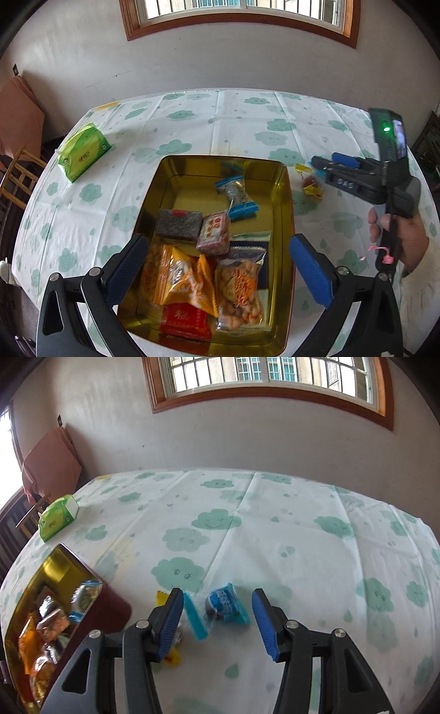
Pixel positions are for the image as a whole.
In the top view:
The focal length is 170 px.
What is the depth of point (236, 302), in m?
0.14
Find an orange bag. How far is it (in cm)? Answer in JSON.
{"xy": [178, 277], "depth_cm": 14.8}
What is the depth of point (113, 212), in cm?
24.0
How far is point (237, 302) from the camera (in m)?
0.14
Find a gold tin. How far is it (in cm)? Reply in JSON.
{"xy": [285, 208], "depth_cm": 20.0}
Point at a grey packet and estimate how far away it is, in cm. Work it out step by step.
Pixel: (177, 224)
Endpoints: (177, 240), (180, 210)
Size in the image = √((180 - 177)² + (240 - 210)²) = 30 px
True size ≈ 3.7 cm
Depth = focal length · true size / size in the image = 170 · 3.7 / 30 = 21.0 cm
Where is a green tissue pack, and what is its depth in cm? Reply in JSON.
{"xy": [83, 152], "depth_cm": 27.6}
